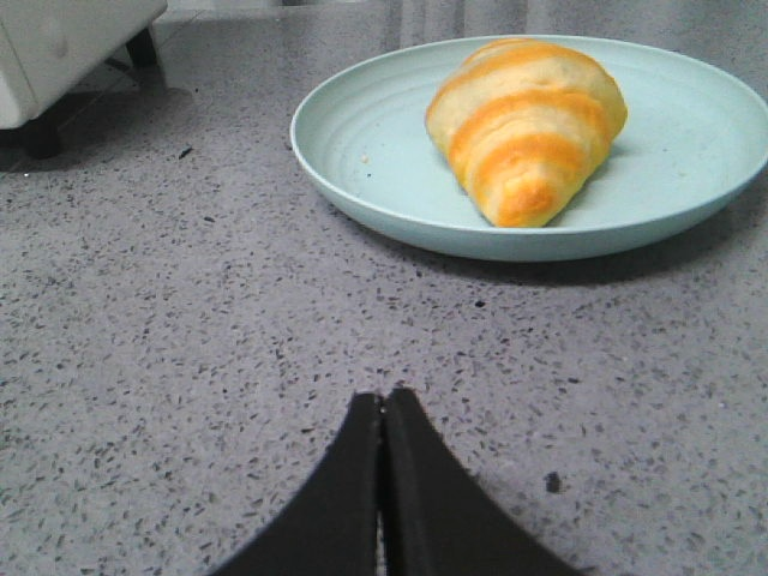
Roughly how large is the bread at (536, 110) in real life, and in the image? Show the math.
Real size ≈ 7.2 cm
Edge pixels: (463, 188), (586, 57)
Size in pixels = sqrt((586 - 463)^2 + (188 - 57)^2) = 180 px
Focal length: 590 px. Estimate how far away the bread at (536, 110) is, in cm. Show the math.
Distance = focal length * real size / size in pixels = 590 * 7.2 / 180 = 23.6 cm
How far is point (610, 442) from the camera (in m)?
0.156
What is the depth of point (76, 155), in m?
0.322
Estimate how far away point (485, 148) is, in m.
0.229
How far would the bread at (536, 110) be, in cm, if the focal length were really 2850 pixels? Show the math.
Distance = focal length * real size / size in pixels = 2850 * 7.2 / 180 = 114.0 cm
